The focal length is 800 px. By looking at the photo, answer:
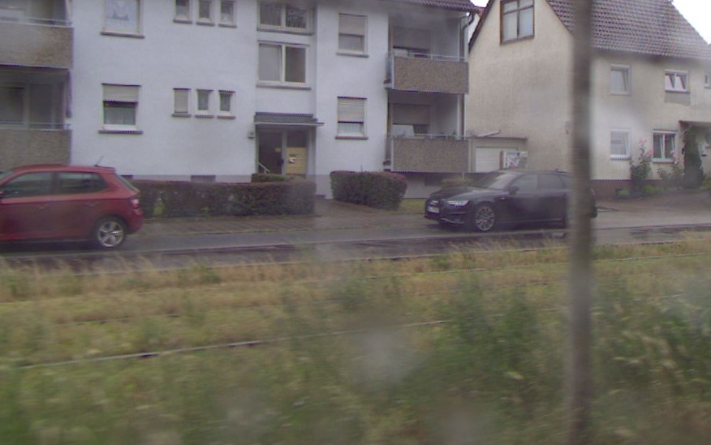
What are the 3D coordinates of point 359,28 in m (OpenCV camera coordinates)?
(0.16, -6.48, 27.33)

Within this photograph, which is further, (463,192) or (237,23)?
(237,23)

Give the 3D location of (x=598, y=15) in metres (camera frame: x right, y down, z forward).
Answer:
(10.78, -8.81, 34.33)

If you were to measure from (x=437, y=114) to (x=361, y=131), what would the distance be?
4.15 meters

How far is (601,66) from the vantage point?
32.9 m

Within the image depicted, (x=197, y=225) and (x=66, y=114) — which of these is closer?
(x=197, y=225)

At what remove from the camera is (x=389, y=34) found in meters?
29.4

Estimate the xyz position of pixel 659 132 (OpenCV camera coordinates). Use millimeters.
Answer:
(13536, -3816, 34839)

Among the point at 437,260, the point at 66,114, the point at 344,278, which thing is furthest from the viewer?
the point at 66,114

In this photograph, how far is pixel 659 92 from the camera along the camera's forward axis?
113 feet

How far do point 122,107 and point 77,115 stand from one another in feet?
4.57

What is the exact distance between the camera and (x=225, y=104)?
25.3 m

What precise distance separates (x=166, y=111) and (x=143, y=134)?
977mm

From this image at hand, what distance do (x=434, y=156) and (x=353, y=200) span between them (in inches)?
226

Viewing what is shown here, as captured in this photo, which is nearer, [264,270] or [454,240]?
[264,270]

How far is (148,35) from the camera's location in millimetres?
23812

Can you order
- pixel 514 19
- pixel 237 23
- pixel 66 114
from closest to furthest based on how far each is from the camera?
pixel 66 114 → pixel 237 23 → pixel 514 19

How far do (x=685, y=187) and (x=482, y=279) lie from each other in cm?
2572

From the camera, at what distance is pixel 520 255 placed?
1243cm

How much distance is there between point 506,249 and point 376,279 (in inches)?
146

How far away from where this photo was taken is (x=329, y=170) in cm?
2567

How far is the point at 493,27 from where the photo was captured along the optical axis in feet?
122

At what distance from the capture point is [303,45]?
26583 mm
